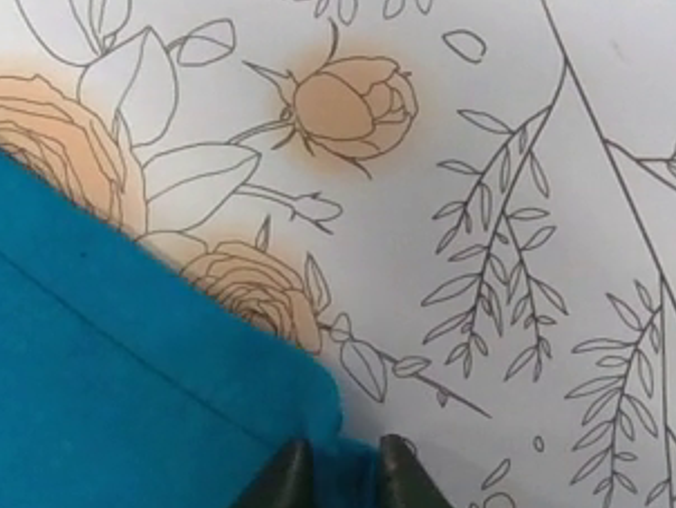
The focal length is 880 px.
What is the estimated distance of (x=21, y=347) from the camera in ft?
0.485

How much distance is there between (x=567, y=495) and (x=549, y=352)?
0.027 meters

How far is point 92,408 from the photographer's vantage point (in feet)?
0.490

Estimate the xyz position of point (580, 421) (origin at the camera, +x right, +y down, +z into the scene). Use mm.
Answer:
(42, 29, 151)

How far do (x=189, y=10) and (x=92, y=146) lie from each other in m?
0.026

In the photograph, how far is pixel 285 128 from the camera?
14.3 cm

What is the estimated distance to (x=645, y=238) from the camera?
0.477 ft

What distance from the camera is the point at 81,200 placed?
0.478 ft

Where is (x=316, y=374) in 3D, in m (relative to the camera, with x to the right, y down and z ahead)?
(-0.004, 0.021, 0.148)

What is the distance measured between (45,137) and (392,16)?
5.8cm

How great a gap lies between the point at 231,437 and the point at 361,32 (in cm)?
7.0

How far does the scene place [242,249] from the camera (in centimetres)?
14.6

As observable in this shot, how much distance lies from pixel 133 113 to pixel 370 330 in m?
0.052

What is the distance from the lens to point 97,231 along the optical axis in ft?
0.476

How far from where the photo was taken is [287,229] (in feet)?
0.478

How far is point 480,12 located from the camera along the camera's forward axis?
0.140 metres

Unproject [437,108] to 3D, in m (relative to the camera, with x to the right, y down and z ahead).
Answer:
(0.016, -0.023, 0.142)

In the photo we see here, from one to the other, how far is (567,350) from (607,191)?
0.027m
